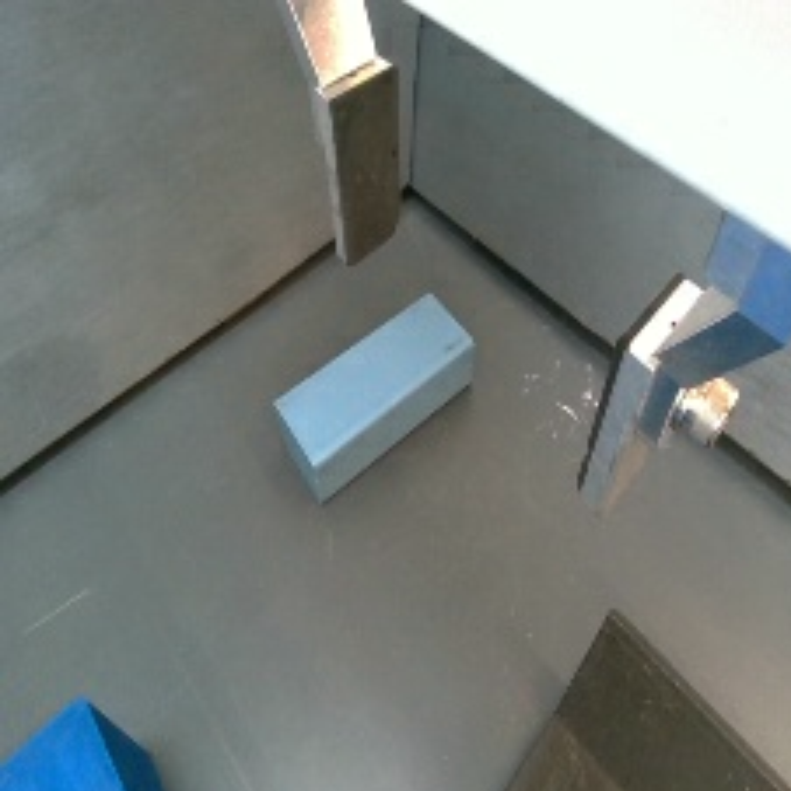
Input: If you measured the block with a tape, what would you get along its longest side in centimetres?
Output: about 10.2 centimeters
